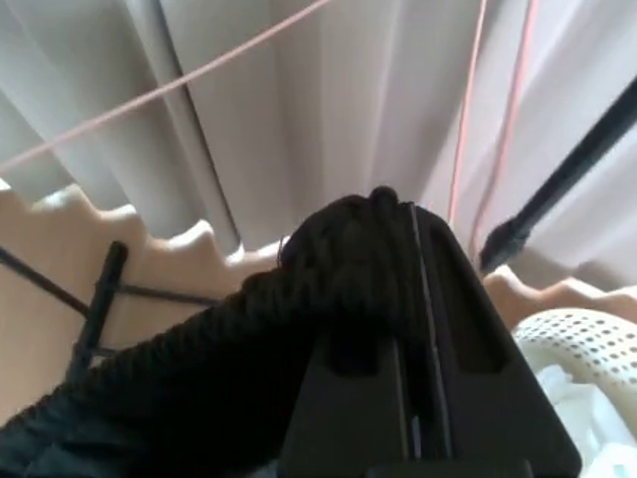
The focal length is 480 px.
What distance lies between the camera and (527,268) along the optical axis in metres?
1.233

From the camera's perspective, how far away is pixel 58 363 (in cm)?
123.9

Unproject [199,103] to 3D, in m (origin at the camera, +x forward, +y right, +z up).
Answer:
(0.764, -0.181, 0.207)

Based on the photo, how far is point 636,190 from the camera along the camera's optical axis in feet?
2.642

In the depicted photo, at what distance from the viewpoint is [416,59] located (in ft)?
2.176

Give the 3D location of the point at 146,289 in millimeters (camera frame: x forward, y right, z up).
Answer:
(1309, -444, -130)

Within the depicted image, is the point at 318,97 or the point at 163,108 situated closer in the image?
the point at 318,97

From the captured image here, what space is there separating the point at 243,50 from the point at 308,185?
379 mm

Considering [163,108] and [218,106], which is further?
[163,108]

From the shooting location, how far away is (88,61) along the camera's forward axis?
775 millimetres

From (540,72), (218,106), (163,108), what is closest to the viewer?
(540,72)

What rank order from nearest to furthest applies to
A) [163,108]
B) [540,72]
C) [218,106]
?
[540,72], [218,106], [163,108]

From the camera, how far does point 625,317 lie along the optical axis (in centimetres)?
127.9

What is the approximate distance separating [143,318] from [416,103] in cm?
90.6

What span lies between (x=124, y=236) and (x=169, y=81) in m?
0.766

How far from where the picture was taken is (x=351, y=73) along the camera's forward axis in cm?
70.1

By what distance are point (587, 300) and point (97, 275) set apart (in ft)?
4.348

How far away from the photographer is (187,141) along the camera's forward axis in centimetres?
85.0

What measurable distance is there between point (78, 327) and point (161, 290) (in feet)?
0.718

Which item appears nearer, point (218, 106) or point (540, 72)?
point (540, 72)

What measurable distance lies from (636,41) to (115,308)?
1.236m

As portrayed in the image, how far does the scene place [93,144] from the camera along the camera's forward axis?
1.036 meters

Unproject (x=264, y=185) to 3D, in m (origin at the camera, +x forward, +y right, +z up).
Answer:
(1.054, -0.112, 0.113)
